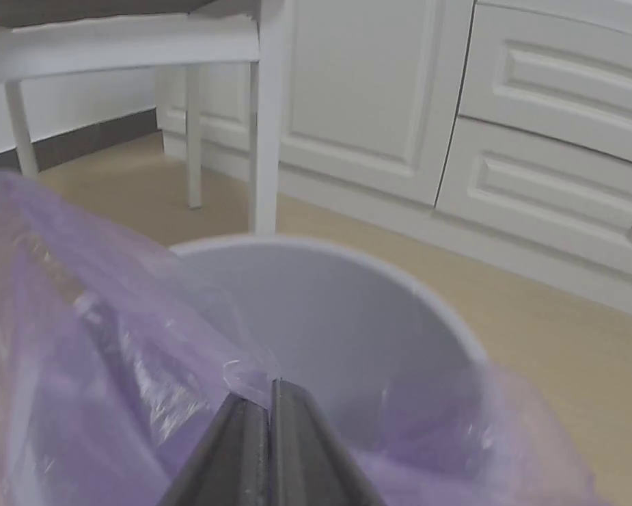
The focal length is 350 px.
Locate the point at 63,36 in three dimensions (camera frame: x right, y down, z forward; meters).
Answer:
(-0.193, -0.165, 0.198)

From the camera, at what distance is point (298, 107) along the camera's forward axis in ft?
2.280

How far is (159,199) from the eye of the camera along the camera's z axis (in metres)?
0.764

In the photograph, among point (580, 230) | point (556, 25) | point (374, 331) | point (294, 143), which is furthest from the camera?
point (294, 143)

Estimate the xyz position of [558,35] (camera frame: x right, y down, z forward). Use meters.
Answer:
(0.374, -0.304, 0.418)

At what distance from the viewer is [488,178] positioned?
58.8 cm

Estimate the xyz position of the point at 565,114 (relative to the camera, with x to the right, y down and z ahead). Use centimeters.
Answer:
(39.5, -19.9, 47.1)

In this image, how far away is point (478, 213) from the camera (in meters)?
0.627

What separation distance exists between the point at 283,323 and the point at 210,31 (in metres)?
0.257

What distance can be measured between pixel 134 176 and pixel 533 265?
3.094 feet

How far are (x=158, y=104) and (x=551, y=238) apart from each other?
1.003m

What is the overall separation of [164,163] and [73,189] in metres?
0.271

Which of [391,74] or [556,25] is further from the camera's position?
[391,74]

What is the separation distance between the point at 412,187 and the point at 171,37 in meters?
0.521

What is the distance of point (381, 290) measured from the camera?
23.5cm

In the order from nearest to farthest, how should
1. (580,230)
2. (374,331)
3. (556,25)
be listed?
(374,331) → (556,25) → (580,230)

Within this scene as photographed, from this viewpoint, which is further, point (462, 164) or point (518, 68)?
point (462, 164)

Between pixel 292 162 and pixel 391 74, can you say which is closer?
pixel 391 74

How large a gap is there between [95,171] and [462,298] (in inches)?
37.18

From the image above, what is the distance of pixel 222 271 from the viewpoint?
0.244 metres

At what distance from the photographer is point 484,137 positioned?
555 millimetres

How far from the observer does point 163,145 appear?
3.246 feet

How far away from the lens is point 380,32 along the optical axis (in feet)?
1.782
